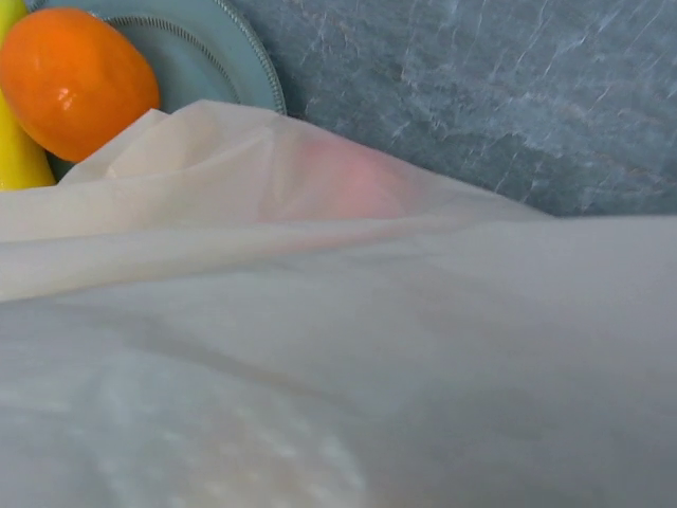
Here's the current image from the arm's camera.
Where should a text box go to avoid covering the orange seen at (76, 84), right or left?
Answer: Right.
Panning which way, left or right, would carry the yellow banana seen at (24, 168) out of view before it ever reaches the centre?
Answer: Right.
